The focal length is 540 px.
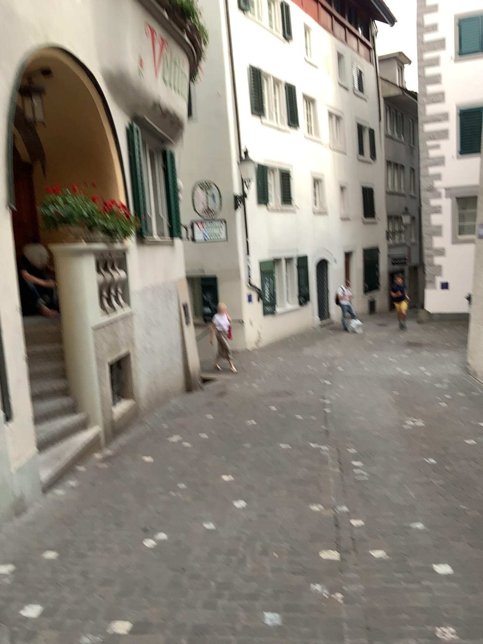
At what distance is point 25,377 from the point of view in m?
4.34

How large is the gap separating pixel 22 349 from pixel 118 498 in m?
1.44

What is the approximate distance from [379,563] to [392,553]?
0.15 meters

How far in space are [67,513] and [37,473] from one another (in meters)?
0.64

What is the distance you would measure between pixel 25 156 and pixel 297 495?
12.3ft

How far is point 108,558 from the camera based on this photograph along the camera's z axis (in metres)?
3.33

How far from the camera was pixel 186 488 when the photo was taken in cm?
460

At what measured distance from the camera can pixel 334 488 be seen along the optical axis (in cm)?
449

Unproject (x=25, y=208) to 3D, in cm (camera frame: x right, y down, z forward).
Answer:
(-195, -100, 483)

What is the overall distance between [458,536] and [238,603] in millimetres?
1571

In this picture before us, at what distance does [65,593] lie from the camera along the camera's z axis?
2.92 metres

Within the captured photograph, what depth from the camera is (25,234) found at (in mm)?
4930

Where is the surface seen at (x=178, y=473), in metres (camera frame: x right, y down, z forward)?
(-0.59, 1.42, 5.00)

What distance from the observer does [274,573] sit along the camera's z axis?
3.13 metres

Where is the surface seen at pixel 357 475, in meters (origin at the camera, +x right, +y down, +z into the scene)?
(1.01, 1.37, 4.74)

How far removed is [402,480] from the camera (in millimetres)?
4543

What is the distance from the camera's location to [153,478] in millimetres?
4867
